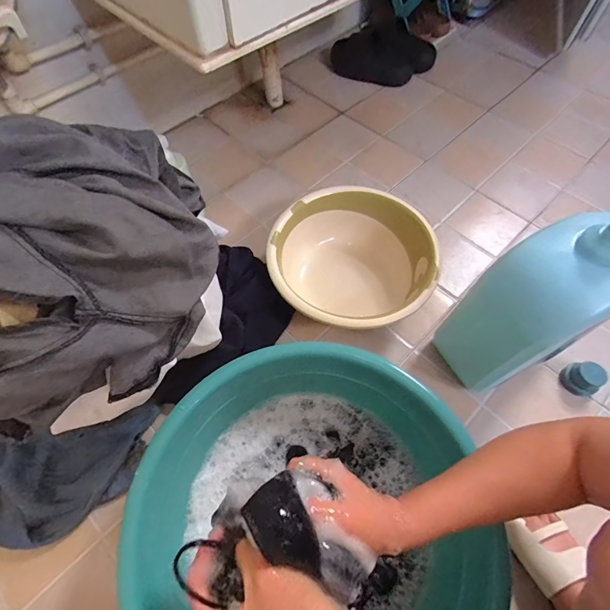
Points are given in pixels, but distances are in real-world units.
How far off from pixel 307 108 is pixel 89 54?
1.861 feet

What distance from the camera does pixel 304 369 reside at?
52.3 cm

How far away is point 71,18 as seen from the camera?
705 mm

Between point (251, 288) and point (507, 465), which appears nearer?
point (507, 465)

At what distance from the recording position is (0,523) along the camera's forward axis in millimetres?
522

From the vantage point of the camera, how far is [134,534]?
0.400 m

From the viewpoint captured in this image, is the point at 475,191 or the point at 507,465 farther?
the point at 475,191

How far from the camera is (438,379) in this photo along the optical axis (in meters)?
0.677

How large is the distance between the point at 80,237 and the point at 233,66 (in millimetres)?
884

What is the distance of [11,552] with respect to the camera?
519 millimetres

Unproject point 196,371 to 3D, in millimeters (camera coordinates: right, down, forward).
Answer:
(-199, 122, 640)

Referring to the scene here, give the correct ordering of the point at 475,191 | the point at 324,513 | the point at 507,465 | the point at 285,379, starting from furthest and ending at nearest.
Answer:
the point at 475,191, the point at 285,379, the point at 507,465, the point at 324,513

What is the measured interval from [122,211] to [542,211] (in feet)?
2.965

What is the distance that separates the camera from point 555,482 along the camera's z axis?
31.5 centimetres

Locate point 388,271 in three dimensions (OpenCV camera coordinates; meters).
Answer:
(0.179, -0.072, 0.759)

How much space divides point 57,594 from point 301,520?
500 millimetres

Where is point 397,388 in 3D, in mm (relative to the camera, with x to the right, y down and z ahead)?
(126, 115, 485)

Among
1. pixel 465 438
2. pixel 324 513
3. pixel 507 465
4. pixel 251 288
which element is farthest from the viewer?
pixel 251 288

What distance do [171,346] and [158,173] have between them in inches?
9.33

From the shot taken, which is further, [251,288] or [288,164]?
[288,164]

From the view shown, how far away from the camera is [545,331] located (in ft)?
1.472

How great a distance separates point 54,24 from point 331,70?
767 mm

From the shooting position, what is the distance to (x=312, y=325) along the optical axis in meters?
0.710
